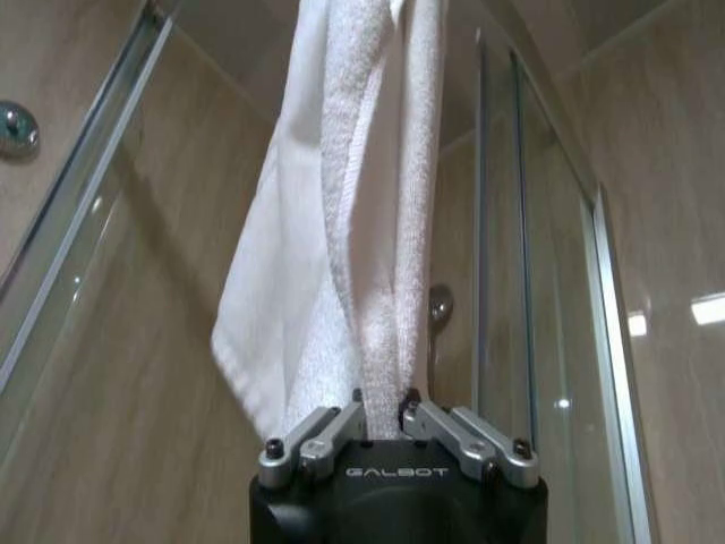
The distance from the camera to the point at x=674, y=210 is 74.3 centimetres.
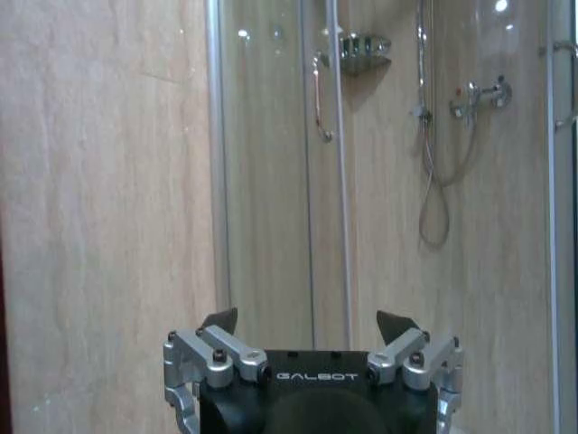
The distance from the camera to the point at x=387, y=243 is 141.3 centimetres.
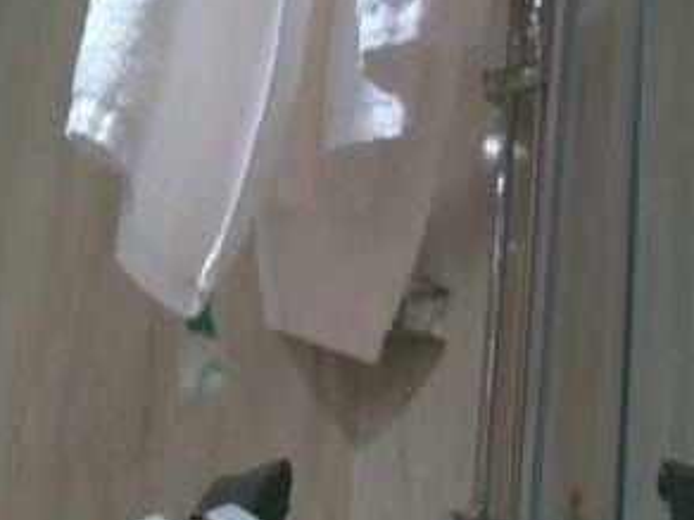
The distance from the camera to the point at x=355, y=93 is 42.9 centimetres.
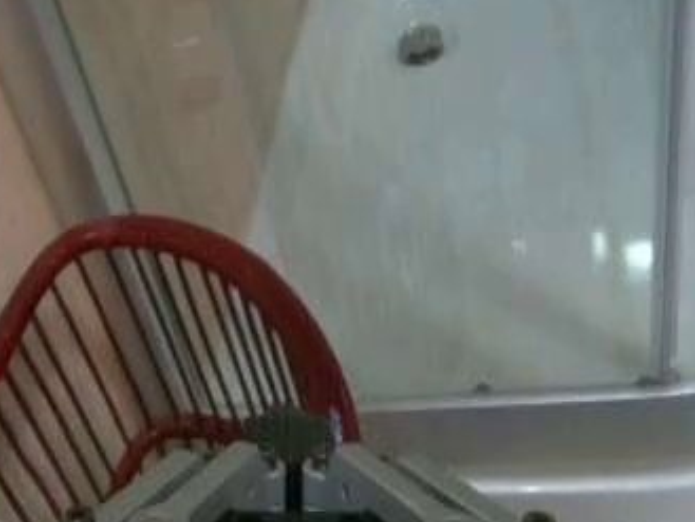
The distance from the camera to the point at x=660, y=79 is 39.3 centimetres.
